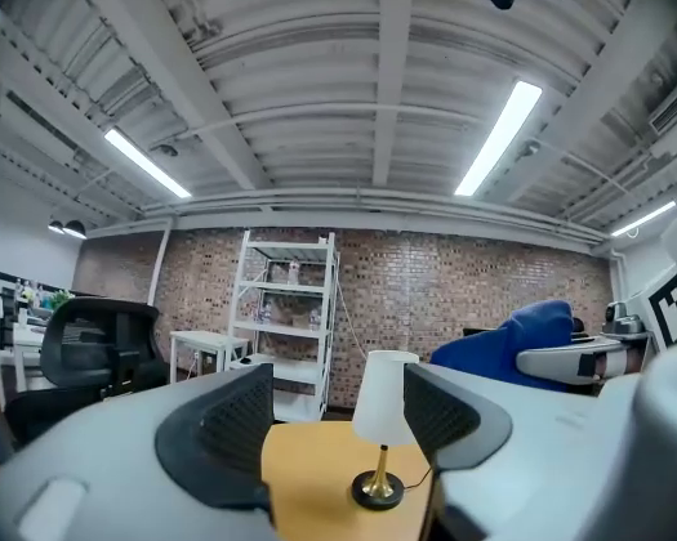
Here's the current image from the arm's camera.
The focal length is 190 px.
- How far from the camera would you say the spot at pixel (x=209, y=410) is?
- 4.4 cm or so.
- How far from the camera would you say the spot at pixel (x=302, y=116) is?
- 159.2 cm or so.
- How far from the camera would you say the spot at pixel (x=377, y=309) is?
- 232.8 cm or so.
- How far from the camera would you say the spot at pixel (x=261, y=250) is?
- 215.4 cm or so.
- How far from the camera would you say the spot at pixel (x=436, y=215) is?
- 249.5 cm or so.
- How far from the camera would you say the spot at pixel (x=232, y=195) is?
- 232.0 cm or so.
